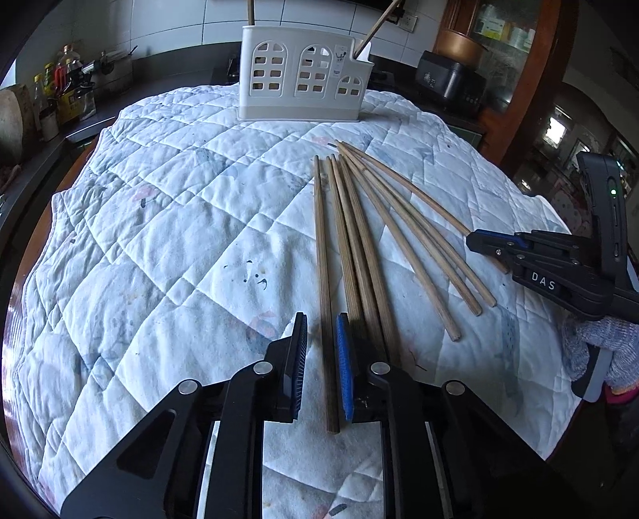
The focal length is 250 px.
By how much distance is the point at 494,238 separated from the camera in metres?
0.177

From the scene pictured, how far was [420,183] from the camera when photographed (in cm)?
26.4

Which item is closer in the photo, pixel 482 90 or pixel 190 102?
pixel 190 102

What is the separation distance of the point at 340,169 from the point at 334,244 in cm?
9.9

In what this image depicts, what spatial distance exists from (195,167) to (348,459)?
0.265 m

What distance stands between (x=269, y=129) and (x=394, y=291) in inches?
10.05

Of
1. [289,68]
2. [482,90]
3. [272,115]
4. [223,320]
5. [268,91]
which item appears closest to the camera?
[223,320]

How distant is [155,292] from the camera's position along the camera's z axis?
0.128m

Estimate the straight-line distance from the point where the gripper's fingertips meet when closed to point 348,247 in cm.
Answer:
6.0

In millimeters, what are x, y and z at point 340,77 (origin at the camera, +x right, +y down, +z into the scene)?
(26, -257, 281)

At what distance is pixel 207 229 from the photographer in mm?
165

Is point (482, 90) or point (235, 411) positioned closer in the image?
point (235, 411)

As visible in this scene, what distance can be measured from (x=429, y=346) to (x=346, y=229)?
0.102 metres

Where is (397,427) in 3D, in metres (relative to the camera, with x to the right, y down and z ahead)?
(0.020, 0.044, 0.051)

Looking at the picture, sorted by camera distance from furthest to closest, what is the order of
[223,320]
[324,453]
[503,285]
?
[503,285] → [223,320] → [324,453]

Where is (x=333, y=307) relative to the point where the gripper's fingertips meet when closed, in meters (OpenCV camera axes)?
(0.007, -0.006, 0.014)

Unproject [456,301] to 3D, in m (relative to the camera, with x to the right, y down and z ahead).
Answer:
(0.099, 0.032, 0.161)

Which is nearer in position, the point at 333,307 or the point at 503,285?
the point at 333,307

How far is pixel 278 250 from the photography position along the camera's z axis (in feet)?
0.533

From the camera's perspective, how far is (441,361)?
0.130m

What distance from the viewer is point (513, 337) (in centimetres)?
14.6

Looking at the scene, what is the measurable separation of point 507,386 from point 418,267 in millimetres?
116

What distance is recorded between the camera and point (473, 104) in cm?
77.1

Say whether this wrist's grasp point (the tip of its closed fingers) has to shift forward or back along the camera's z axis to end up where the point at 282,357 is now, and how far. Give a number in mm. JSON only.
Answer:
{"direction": "back", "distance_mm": 47}

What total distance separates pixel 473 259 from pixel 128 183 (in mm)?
346

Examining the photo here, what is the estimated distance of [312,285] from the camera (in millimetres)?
151

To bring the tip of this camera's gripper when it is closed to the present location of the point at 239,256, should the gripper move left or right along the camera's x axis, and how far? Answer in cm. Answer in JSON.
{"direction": "left", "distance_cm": 5.4}
